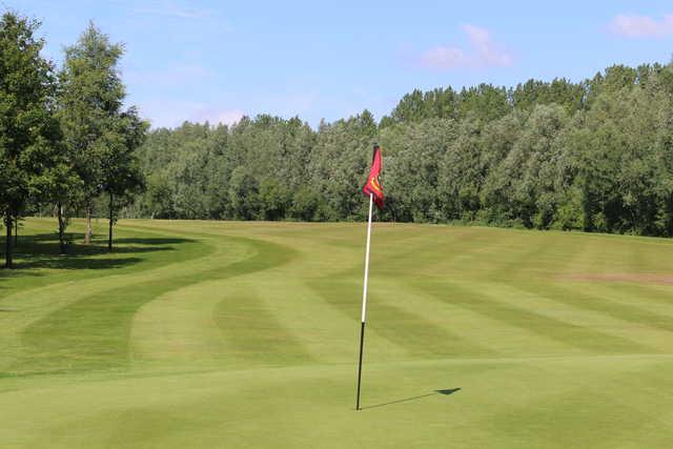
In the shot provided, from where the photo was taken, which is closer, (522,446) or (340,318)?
(522,446)

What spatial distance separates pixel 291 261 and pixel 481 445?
46.0m

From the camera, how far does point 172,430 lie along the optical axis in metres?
11.1

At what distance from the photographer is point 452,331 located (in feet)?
86.2

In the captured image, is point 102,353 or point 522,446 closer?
point 522,446

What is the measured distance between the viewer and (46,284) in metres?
40.1

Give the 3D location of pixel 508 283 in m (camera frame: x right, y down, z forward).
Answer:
(9.53, 3.26, 42.56)

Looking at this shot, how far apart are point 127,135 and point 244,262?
16.4 metres

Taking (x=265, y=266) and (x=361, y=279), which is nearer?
(x=361, y=279)

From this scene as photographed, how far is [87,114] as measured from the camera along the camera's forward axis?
60.1 metres

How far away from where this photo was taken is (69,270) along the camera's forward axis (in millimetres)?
47969

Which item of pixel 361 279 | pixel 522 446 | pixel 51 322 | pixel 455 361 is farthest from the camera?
pixel 361 279

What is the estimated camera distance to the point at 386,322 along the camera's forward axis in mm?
28156

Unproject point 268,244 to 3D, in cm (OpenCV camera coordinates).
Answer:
(-623, 184, 7056)

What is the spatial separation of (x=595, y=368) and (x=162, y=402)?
9.02m

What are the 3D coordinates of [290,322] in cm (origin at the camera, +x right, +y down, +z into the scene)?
(-164, 350, 2752)

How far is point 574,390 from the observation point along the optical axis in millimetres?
13844

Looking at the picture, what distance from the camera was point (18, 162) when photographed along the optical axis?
4806cm

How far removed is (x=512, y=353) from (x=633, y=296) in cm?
1724

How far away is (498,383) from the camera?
48.3ft

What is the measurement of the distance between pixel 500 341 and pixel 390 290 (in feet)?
42.9

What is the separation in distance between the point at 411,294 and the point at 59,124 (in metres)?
29.2

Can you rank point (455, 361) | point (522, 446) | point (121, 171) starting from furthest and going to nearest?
point (121, 171) → point (455, 361) → point (522, 446)
